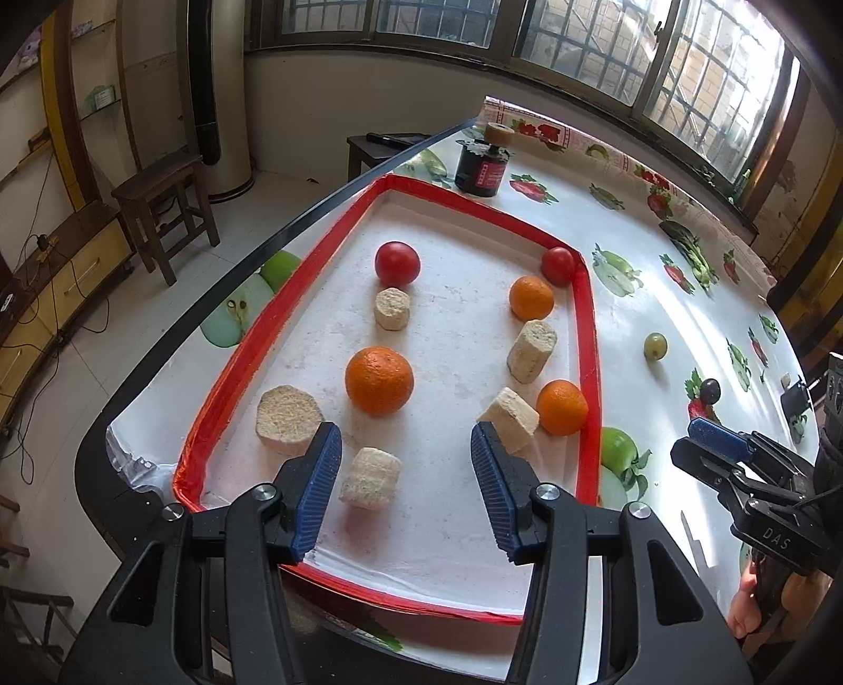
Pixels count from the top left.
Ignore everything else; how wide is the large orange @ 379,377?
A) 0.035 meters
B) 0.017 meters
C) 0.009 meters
A
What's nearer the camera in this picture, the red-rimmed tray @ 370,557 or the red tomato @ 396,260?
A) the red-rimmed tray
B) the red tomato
A
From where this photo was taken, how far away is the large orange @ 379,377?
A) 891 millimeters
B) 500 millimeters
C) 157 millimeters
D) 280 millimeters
C
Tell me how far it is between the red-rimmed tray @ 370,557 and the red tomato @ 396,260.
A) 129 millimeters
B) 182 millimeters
B
